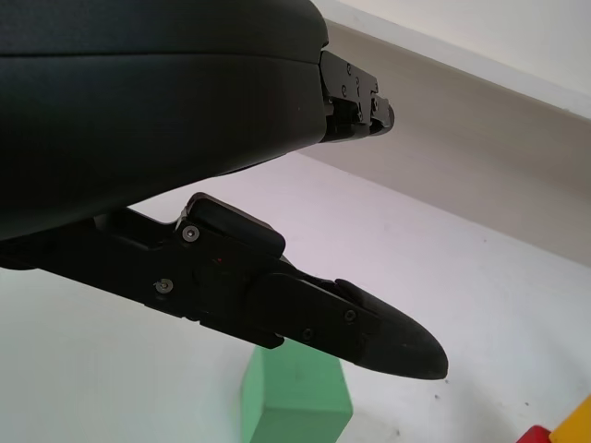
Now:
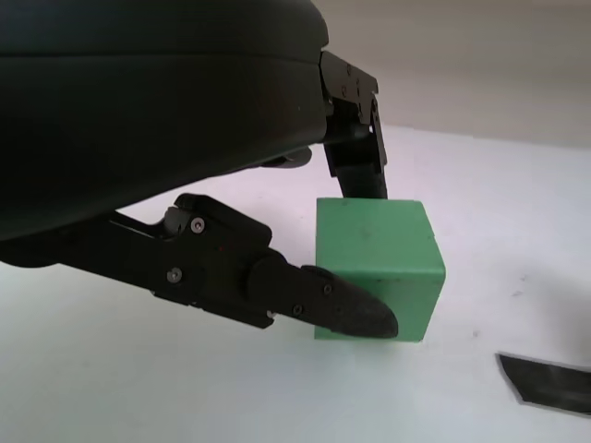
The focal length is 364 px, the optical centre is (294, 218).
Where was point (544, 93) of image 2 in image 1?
[495, 205]
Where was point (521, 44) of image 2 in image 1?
[485, 160]
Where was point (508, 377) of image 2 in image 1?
out of view
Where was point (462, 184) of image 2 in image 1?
[409, 278]
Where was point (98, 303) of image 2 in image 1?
[82, 344]
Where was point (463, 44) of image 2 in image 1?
[439, 146]
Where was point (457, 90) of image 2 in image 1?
[427, 183]
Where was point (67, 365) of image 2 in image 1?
[49, 404]
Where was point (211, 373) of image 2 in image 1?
[171, 431]
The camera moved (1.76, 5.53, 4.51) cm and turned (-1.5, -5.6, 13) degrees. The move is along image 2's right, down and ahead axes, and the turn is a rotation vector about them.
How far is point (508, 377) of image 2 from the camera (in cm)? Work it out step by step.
Match in image 1: out of view, so can't triangulate
Depth by eye ≈ 17.6 cm
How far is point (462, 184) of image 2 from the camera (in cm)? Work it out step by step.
Match in image 1: (409, 278)
Lens distortion: small
Without the rotation = (409, 278) rotated by (1.5, 5.6, -13) degrees = (459, 238)
Disparity in y = 238 − 184 = 54 px
Pixels from centre = 238 − 218 = 20 px
Depth = (focal length × move down − pixels from centre × move ahead) / disparity = (364 × 5.53 − 20 × 4.51) / 54 = (2012.92 − 90.2) / 54 = 1922.72 / 54 = 35.6 cm
